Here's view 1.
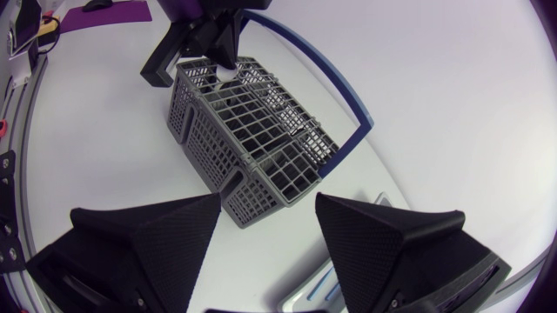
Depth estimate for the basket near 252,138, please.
206 millimeters

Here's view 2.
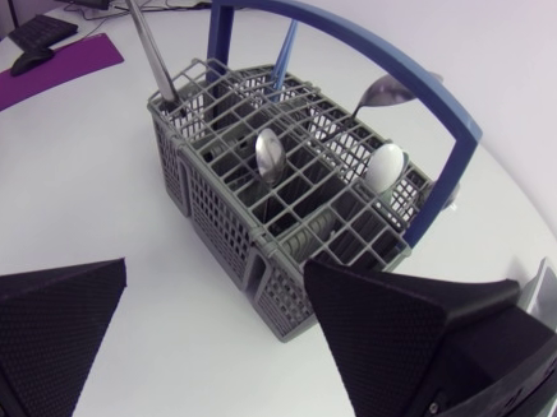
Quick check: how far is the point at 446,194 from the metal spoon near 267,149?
117 millimeters

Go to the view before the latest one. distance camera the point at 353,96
170 millimeters

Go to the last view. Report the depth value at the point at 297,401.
212 millimeters

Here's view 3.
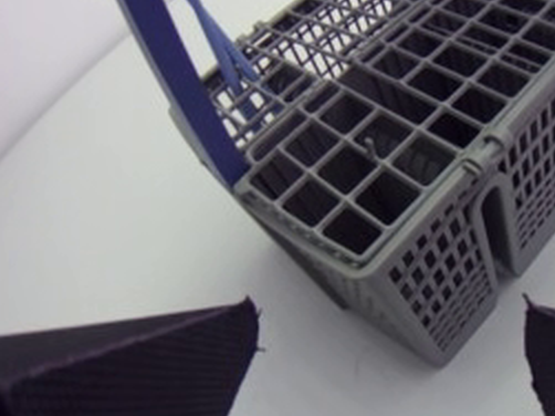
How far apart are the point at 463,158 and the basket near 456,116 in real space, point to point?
22 millimeters

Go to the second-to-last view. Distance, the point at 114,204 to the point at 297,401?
278 millimeters

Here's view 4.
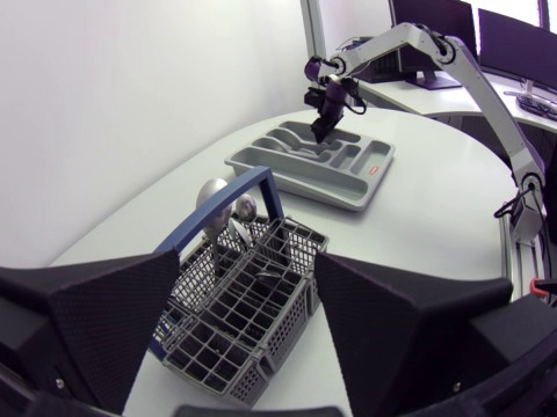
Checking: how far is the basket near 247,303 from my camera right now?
250 millimeters

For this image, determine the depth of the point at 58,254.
512 millimeters

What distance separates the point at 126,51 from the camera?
523 millimeters

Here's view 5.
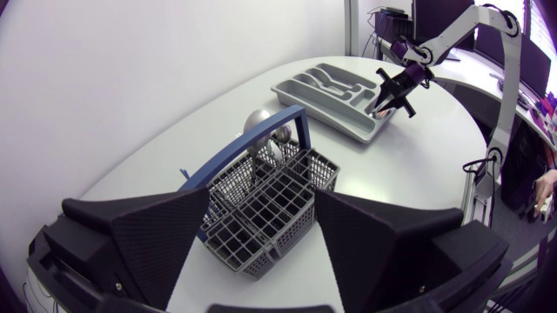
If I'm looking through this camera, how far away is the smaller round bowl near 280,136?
350 millimeters

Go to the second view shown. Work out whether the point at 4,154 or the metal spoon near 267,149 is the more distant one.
the point at 4,154

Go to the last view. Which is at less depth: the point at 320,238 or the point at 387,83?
the point at 320,238

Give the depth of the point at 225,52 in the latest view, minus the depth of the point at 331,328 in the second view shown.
623 millimeters

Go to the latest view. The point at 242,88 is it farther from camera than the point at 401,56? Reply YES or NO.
YES

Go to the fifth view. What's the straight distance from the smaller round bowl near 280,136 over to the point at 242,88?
495 millimeters

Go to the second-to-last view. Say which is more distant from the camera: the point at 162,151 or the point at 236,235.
the point at 162,151

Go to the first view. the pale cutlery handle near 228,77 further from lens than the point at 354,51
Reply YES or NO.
NO

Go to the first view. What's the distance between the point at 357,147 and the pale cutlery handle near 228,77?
481 millimeters

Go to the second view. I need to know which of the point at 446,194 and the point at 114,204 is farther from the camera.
the point at 114,204

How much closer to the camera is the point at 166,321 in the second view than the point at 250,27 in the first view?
532 millimeters

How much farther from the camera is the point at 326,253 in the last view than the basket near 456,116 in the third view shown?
138 millimeters

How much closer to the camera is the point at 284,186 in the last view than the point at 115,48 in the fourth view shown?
211 millimeters

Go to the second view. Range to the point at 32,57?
423 millimeters

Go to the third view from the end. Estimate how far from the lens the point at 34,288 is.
428 millimeters

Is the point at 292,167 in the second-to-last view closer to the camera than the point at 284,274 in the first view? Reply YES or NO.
NO

